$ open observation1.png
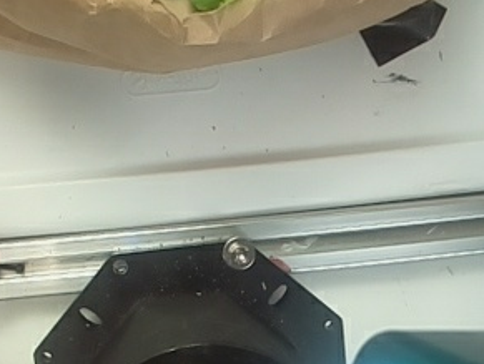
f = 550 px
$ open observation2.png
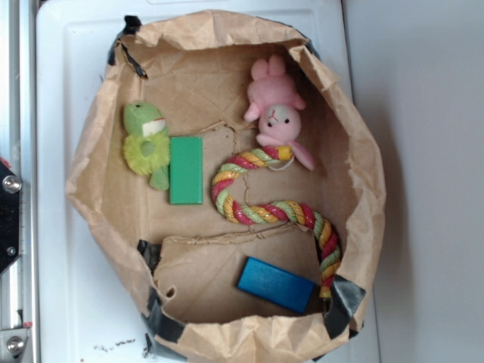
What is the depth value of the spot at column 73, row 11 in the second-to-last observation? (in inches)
6.3 inches

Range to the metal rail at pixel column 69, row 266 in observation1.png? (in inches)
11.3 inches

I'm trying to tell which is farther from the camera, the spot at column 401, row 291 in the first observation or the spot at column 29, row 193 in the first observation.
The spot at column 401, row 291 in the first observation

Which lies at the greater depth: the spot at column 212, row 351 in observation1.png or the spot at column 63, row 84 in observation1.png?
The spot at column 63, row 84 in observation1.png

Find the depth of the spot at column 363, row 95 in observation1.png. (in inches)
12.2 inches

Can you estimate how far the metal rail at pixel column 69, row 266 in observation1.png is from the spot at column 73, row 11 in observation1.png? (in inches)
6.5 inches

